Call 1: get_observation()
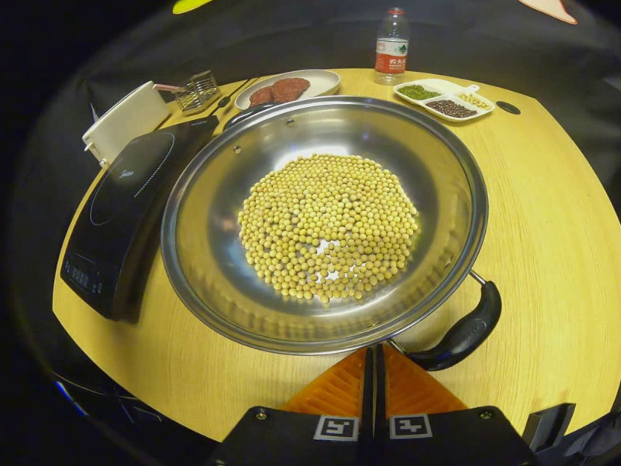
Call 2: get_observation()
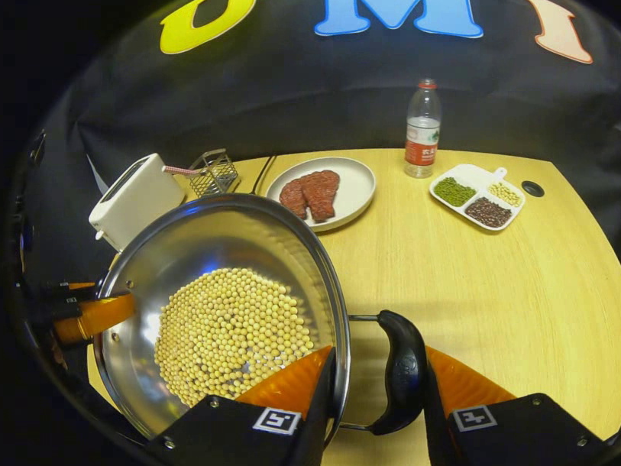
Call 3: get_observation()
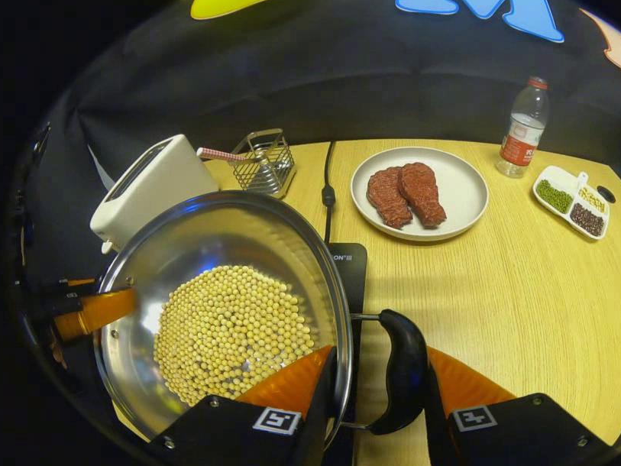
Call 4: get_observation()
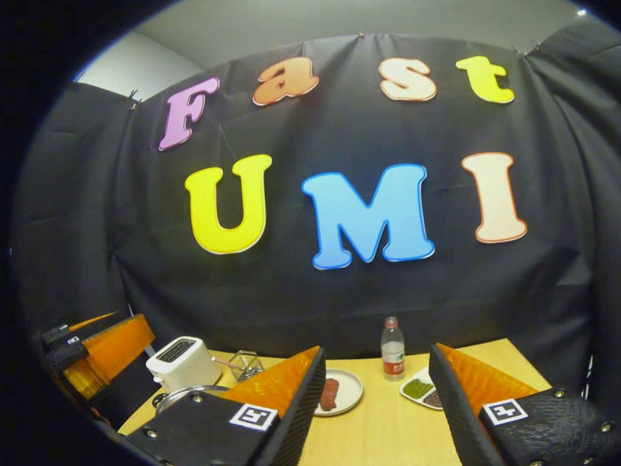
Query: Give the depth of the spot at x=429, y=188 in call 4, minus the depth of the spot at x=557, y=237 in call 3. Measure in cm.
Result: 36.7cm
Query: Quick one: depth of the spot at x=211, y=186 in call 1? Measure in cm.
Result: 22.8cm
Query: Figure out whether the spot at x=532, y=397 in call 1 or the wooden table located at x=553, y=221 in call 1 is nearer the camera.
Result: The spot at x=532, y=397 in call 1
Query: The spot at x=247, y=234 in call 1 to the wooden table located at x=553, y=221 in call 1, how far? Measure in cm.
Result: 33.3cm
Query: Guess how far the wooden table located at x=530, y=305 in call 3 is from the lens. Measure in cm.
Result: 19.1cm
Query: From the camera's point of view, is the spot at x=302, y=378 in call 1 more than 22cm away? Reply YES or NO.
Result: NO
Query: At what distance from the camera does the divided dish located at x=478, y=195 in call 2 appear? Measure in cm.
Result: 33.8cm
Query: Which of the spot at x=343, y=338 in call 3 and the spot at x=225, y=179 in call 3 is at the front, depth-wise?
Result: The spot at x=343, y=338 in call 3
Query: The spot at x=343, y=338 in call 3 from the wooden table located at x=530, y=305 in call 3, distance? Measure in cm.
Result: 26.0cm
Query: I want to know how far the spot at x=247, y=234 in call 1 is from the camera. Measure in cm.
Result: 22.1cm
